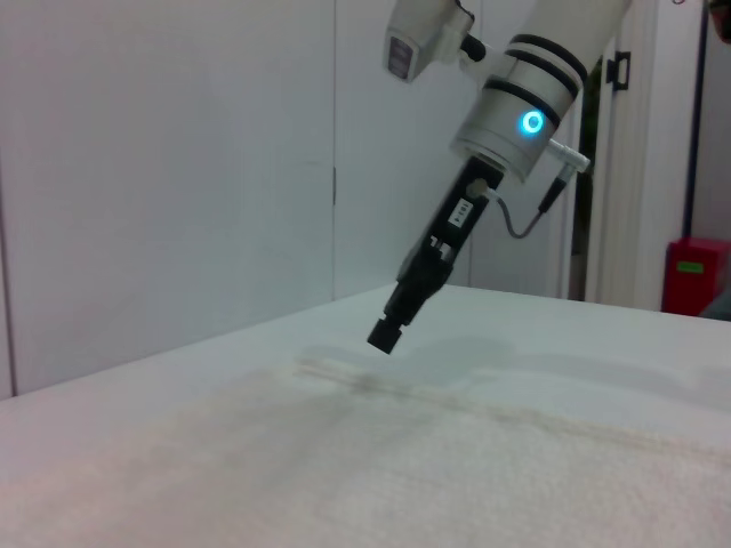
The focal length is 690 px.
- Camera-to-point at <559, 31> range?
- 44.0 cm
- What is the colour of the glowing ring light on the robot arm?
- Bright blue
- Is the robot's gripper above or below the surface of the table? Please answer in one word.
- Above
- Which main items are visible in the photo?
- Robot arm, gripper, table, cloth, wall panels, red object
